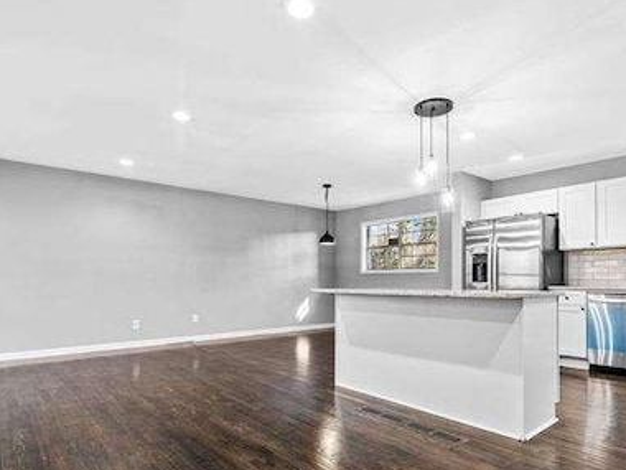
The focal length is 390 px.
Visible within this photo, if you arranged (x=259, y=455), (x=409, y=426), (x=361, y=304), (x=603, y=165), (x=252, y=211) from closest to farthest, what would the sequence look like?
(x=259, y=455)
(x=409, y=426)
(x=361, y=304)
(x=603, y=165)
(x=252, y=211)

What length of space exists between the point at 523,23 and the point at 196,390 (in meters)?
3.89

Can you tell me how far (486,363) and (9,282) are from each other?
578 centimetres

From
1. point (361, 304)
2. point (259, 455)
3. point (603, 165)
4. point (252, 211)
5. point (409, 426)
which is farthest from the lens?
point (252, 211)

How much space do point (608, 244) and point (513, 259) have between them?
3.44ft

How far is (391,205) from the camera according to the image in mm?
7960

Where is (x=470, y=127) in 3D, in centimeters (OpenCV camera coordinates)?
(164, -108, 419)

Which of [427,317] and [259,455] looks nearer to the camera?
[259,455]

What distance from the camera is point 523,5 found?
7.75 ft

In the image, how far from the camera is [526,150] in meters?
4.84

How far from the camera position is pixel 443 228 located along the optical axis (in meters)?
7.04

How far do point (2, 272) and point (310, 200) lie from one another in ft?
16.6

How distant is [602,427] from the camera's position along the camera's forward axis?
8.77 feet

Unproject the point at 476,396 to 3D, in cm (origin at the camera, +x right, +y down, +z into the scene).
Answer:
(121, 120, 274)

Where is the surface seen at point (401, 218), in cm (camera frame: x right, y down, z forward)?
(174, -27, 776)

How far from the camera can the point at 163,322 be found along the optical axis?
6340 mm

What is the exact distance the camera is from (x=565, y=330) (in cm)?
457

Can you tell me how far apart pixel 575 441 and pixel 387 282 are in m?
5.41

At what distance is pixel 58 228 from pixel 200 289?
228 cm

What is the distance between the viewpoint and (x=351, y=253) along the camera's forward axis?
28.3 feet

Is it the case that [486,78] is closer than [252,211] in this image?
Yes

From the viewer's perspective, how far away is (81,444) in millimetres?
2452

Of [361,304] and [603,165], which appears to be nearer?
[361,304]
